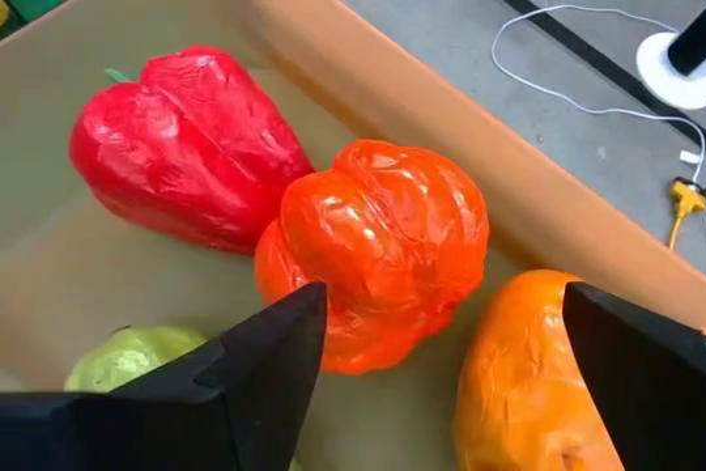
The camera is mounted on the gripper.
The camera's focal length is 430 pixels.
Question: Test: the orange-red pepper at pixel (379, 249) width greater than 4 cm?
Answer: Yes

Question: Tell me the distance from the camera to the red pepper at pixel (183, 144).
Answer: Around 13.2 cm

